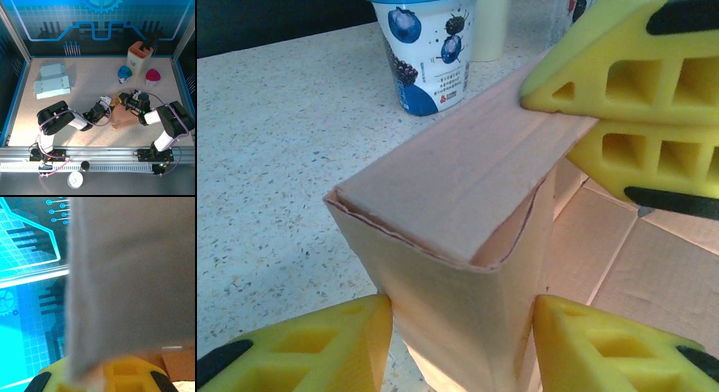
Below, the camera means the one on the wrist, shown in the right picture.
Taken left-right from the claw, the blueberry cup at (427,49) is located 27 mm left.
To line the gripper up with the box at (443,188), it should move 4 mm left and 44 mm up.
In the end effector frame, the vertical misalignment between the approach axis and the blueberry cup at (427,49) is 63 mm up.
